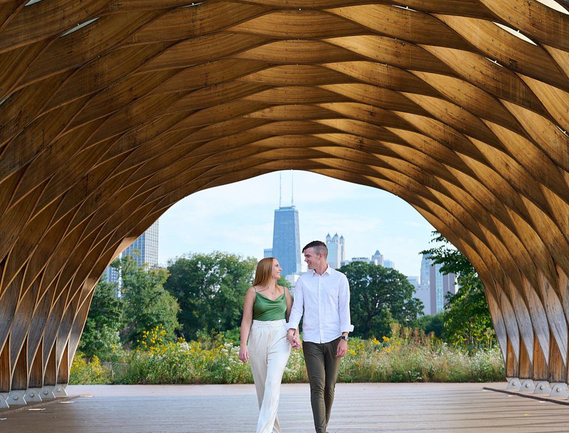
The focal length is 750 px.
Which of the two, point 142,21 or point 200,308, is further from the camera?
point 200,308

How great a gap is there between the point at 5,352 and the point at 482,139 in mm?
15061

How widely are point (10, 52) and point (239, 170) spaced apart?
55.6 ft

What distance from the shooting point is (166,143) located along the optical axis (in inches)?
911

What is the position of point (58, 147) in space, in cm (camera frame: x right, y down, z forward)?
(-569, -175, 1909)

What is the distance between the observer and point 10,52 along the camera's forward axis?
13254 mm

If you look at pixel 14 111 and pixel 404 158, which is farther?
pixel 404 158

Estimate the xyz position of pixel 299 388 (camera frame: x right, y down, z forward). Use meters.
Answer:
(0.61, 7.00, 30.74)

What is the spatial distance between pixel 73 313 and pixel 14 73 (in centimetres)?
1752

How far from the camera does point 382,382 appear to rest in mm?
36182

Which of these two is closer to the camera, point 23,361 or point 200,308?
point 23,361

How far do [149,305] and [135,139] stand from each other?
4274 centimetres

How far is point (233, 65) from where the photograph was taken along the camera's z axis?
62.9 feet

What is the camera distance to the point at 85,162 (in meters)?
20.9

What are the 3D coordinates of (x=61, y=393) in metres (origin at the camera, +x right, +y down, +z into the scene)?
(-7.92, 6.31, 26.95)

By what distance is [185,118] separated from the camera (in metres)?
21.4

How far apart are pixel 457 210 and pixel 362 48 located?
47.2 feet

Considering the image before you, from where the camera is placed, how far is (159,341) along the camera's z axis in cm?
5265

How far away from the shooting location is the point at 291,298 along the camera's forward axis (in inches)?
424

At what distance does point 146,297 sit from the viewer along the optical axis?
205ft

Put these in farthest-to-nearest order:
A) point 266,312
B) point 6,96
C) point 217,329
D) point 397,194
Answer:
point 217,329
point 397,194
point 6,96
point 266,312

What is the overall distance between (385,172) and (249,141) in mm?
7289

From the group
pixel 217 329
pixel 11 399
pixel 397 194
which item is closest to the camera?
pixel 11 399
